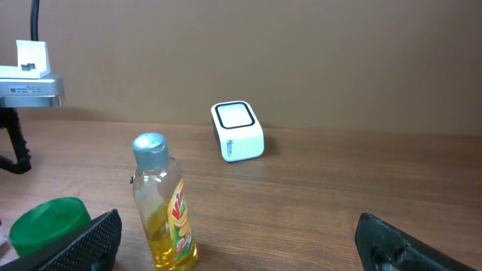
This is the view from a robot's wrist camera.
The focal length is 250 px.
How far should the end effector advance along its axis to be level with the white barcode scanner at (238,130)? 14.6 inches.
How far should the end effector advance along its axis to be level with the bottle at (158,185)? 4.5 inches.
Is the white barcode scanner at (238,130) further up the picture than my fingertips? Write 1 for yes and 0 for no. 1.
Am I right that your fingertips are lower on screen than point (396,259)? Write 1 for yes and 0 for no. 0.
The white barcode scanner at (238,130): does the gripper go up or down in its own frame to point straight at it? The gripper should go down.
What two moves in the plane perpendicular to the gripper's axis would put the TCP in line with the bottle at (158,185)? Move 3.0 inches left and 2.6 inches down.
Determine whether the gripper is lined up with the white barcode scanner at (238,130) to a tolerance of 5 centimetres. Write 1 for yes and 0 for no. 0
